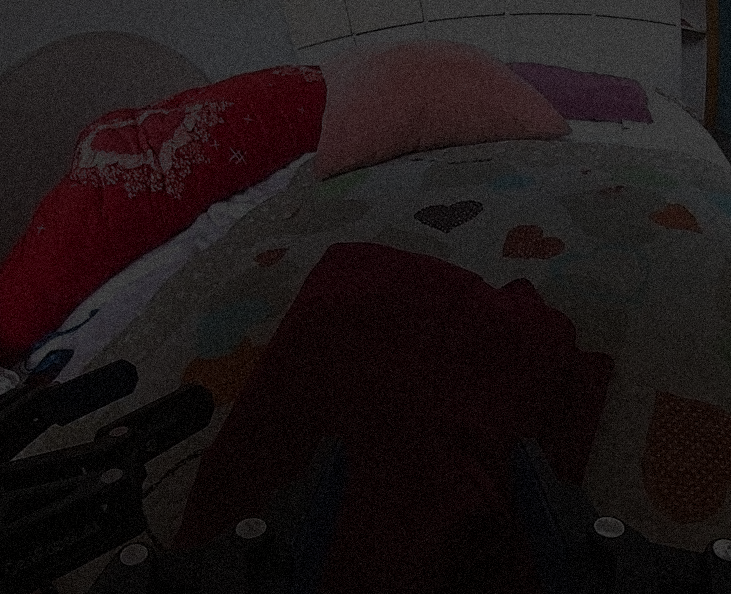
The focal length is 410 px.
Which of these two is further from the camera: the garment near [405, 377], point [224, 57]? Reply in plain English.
Point [224, 57] lies farther out.

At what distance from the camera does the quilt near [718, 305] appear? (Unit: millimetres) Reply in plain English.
250 mm.

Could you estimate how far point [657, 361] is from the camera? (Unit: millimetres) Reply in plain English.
About 231 mm.

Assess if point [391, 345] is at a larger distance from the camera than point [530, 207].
No.

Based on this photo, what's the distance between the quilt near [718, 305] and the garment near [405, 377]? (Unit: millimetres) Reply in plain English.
About 274 mm, straight-line.

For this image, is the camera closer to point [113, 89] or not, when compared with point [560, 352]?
No.

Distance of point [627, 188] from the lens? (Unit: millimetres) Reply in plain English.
It's roughly 407 mm from the lens.

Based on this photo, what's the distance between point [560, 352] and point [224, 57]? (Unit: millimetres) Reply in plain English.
approx 2184 mm

